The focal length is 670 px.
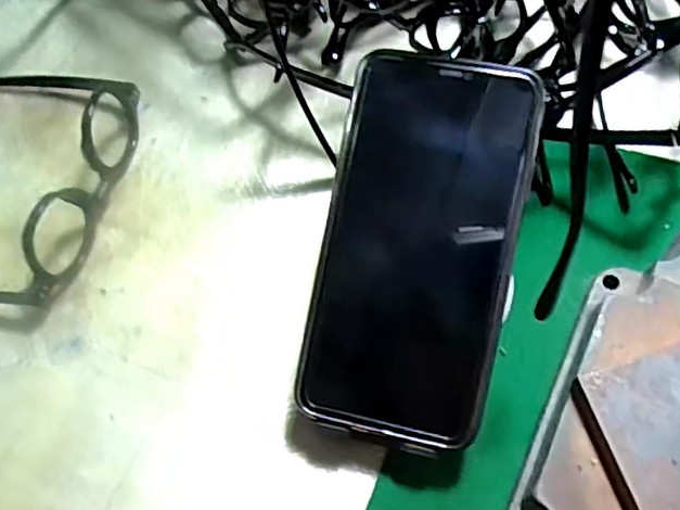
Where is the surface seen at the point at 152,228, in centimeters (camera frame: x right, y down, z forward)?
(-10.0, -1.4, 35.6)

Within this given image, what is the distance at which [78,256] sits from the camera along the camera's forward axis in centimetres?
34.2

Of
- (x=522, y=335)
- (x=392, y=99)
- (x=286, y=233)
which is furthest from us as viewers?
(x=286, y=233)

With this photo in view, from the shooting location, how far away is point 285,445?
29.3 cm

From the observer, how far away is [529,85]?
0.271 m

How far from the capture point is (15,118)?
394 mm

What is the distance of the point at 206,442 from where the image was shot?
0.972 ft

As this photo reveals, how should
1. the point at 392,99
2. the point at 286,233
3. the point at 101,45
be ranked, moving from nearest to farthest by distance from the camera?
the point at 392,99 → the point at 286,233 → the point at 101,45

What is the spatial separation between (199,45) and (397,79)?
0.615 feet

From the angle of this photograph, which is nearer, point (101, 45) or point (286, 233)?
point (286, 233)

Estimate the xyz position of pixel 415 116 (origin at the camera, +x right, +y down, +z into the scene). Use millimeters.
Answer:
(31, -57, 274)

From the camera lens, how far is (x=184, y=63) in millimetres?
411

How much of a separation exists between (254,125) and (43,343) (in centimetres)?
16.2

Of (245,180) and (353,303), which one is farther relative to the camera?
(245,180)

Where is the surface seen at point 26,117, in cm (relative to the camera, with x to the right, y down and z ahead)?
(-18.4, -8.1, 39.4)

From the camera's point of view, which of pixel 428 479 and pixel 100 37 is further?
pixel 100 37

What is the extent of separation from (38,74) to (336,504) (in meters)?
0.305

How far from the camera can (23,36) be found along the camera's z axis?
43.3 centimetres

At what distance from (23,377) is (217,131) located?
16.5 cm

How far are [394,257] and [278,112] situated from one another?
0.481 ft

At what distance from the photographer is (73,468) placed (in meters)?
0.295

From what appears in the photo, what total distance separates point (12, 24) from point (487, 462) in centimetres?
40.0

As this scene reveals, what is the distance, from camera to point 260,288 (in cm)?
33.4
